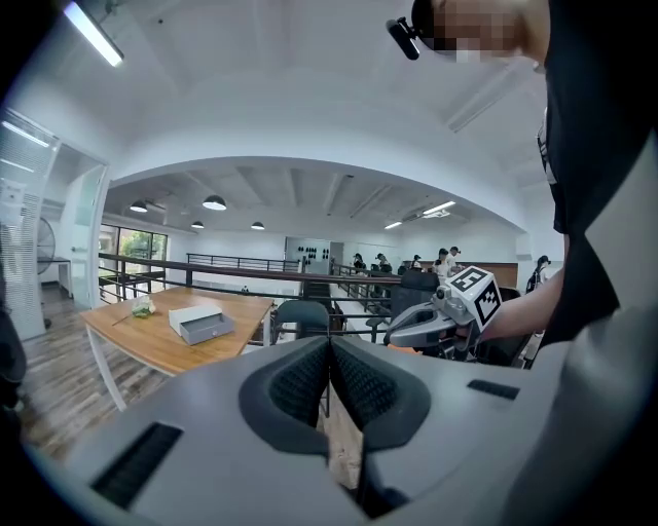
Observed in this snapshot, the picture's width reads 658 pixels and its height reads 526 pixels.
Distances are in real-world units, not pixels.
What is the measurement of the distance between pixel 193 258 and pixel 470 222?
1118.2 cm

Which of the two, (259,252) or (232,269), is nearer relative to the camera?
(232,269)

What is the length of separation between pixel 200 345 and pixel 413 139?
9.299 feet

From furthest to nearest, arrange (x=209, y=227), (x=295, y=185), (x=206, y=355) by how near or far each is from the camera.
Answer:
(x=209, y=227), (x=295, y=185), (x=206, y=355)

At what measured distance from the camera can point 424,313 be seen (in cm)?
23.8

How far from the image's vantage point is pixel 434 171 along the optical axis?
5.445ft

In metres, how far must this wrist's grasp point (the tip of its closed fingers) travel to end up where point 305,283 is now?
1.445

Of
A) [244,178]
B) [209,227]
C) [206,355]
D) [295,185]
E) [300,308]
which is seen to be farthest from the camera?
[209,227]

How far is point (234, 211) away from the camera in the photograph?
605.6 centimetres

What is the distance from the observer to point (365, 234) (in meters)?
6.627

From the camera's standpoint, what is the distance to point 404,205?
5.533 meters

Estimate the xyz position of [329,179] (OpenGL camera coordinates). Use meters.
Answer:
(-0.006, 2.686, -4.651)

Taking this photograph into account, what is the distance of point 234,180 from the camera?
4323 millimetres

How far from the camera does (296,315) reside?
1.233 meters

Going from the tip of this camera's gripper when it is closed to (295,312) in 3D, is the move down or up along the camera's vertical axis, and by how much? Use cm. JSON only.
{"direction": "down", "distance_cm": 36.8}

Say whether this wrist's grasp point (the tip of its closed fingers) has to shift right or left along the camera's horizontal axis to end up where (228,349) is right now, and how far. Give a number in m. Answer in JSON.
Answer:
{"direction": "left", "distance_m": 0.432}

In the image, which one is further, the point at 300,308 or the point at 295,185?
the point at 295,185

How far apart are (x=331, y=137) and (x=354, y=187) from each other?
360.5cm

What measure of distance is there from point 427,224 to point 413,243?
1.002 meters

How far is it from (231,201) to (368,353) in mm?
7761

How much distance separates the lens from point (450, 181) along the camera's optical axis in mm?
1709

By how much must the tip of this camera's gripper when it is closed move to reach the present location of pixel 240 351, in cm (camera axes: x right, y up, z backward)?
(-38.5, -32.5, -43.7)

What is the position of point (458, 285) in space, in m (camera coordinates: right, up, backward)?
(0.222, -0.040, -0.223)

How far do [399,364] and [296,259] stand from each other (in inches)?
267.82

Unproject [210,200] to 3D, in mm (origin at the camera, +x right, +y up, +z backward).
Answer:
(-2587, 1337, -2749)

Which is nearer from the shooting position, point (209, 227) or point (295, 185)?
point (295, 185)

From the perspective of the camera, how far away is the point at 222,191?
16.256 ft
